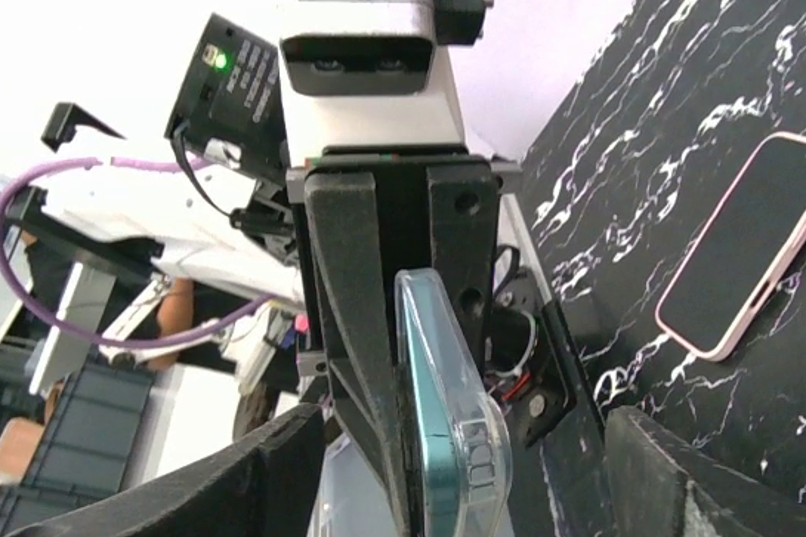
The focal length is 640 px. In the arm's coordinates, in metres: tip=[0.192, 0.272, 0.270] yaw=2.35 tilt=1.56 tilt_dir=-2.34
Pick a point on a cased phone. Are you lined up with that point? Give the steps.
Cased phone: at (453, 497)
Going straight down, the gripper lands at: (462, 416)
Offset right in the image ≈ -0.001 m
Offset up in the image ≈ -0.021 m
Image right, in the arm's axes = (cos(yaw), sin(yaw)) = (cos(2.35), sin(2.35)) = (-0.703, 0.711)
Image up, in the arm's axes = (-sin(yaw), cos(yaw)) = (-0.711, -0.703)
Move = offset right × image right + offset up × image up = -0.001 × (-0.703, 0.711) + (-0.021) × (-0.711, -0.703) = (0.016, 0.014) m
Target = tip + move = (0.192, 0.272) + (0.016, 0.014) = (0.208, 0.286) m
Distance to move = √(0.016² + 0.014²) = 0.021 m
Lined up (within 0.02 m)? 0.021 ≥ 0.02, so no
